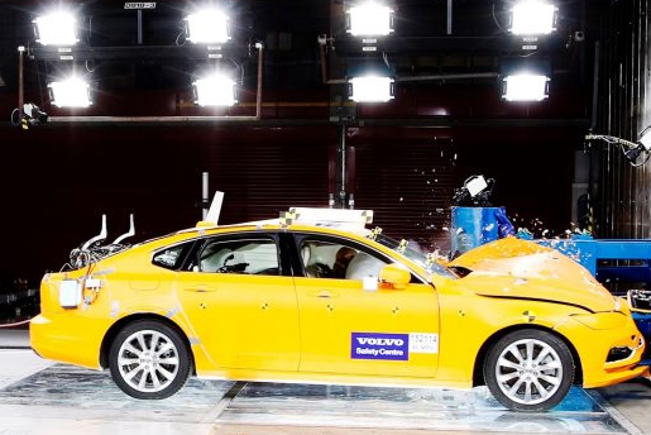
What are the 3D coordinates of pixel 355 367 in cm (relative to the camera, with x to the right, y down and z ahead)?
(26, 124, 693)

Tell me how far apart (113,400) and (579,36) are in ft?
28.2

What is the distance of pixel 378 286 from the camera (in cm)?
694

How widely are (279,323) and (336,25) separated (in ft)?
28.8

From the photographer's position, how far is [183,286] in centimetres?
729

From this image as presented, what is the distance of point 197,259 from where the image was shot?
7.43 m

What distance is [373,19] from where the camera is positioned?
1167cm

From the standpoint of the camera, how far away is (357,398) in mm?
7590

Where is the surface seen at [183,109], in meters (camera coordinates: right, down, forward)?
(-2.47, -1.91, 15.25)

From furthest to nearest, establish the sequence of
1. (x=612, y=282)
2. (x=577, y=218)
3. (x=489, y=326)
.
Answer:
(x=577, y=218), (x=612, y=282), (x=489, y=326)

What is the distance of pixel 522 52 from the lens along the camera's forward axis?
12103 mm

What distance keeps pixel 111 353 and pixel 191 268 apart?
99 centimetres

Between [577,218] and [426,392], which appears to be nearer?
[426,392]

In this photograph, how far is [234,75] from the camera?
44.1ft

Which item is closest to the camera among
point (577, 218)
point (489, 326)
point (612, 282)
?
point (489, 326)

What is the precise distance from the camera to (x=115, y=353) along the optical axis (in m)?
7.44

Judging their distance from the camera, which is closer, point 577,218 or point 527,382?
point 527,382

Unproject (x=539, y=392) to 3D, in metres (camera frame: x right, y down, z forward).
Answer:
(1.79, 1.47, 6.88)

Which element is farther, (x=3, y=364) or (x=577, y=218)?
(x=577, y=218)

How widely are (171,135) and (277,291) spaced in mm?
9008

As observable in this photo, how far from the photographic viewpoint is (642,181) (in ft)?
33.7

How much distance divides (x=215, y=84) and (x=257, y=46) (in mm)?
885

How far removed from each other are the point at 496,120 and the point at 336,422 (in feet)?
28.1
